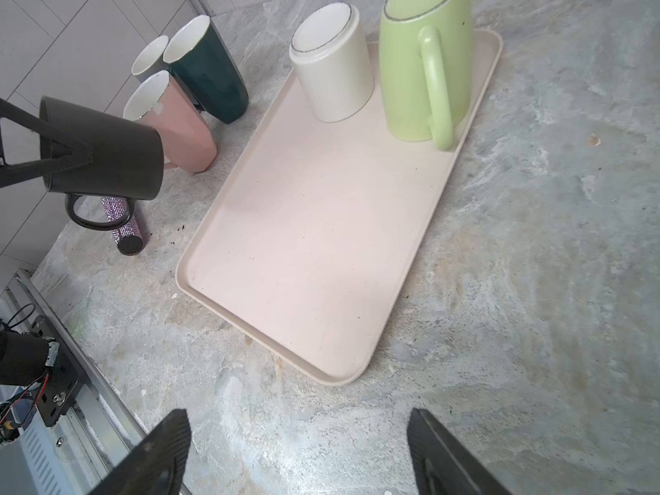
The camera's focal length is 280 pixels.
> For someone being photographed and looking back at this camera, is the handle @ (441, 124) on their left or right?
left
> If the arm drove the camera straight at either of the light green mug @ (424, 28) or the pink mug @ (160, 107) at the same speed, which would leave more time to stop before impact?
the pink mug
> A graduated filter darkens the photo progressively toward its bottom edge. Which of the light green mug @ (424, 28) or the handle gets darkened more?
the handle
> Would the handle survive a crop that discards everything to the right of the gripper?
no
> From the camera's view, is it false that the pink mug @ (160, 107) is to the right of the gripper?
yes
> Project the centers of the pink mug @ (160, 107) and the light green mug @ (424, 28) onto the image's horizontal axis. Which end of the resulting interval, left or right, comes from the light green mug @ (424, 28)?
right
